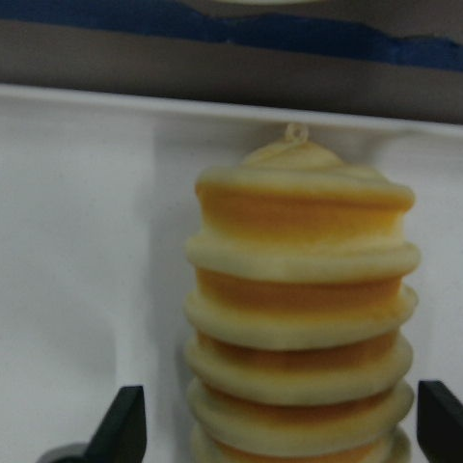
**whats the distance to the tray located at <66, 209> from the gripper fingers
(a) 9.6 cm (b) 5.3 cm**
(a)

